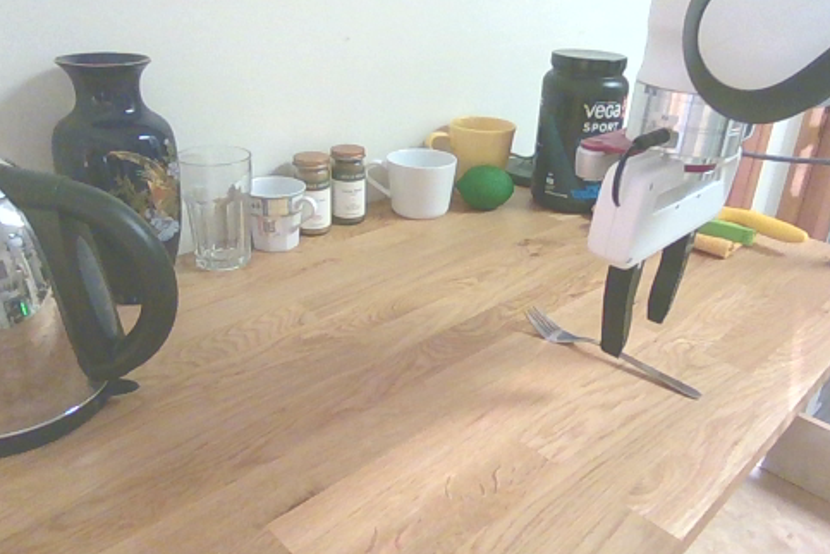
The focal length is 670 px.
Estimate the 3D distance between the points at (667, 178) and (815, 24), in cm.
16.8
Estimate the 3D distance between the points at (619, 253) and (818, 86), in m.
0.175
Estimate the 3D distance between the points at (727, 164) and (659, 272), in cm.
11.3
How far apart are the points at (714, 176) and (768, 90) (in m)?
0.227
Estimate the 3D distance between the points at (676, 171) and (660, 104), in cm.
5.2
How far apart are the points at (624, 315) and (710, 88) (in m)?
0.219
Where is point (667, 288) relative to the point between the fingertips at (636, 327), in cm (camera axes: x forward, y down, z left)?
1.2, -3.6, -3.3
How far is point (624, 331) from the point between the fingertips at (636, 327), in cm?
5.6
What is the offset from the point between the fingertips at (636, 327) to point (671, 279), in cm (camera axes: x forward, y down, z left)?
0.7, -4.4, -3.4
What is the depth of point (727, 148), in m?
0.510
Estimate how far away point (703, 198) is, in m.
0.578
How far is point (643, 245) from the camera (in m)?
0.511
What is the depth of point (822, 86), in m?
0.360
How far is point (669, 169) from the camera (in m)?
0.499
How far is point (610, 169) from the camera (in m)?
0.493
